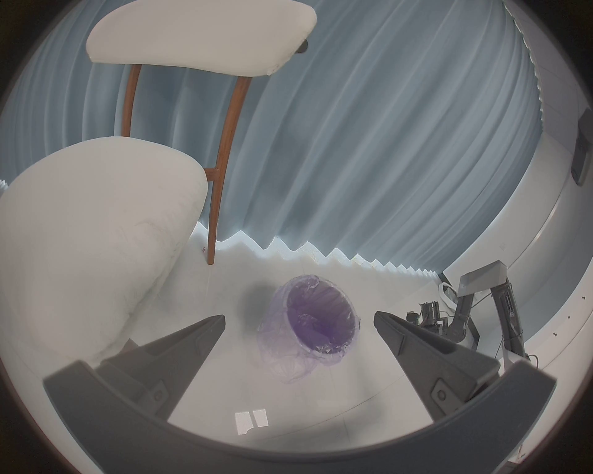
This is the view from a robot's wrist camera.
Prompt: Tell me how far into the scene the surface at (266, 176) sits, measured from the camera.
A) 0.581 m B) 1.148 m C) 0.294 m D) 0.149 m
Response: A) 0.581 m

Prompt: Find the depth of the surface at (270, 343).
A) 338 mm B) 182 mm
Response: A) 338 mm

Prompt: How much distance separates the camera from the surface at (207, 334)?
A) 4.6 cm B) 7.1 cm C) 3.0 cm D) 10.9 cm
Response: B) 7.1 cm

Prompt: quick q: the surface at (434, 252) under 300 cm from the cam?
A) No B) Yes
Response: B) Yes

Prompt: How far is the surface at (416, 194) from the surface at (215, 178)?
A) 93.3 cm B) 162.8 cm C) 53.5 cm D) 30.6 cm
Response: A) 93.3 cm

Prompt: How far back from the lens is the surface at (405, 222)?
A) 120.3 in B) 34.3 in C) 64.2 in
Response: B) 34.3 in

